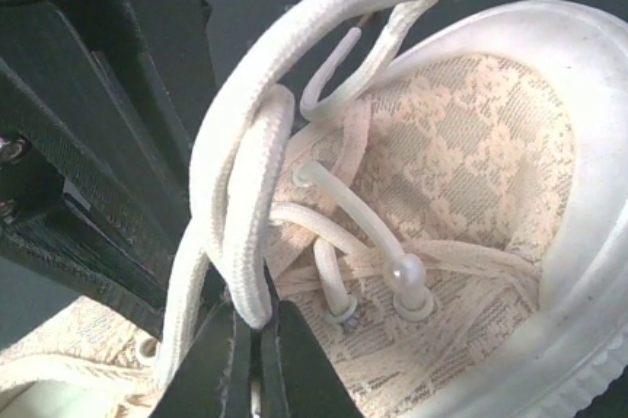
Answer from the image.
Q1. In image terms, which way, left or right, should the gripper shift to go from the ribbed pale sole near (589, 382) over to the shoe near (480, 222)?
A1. left

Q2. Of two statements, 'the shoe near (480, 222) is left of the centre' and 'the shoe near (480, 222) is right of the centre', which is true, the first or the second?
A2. the second

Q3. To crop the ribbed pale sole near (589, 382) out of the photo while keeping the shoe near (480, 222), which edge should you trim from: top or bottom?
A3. bottom

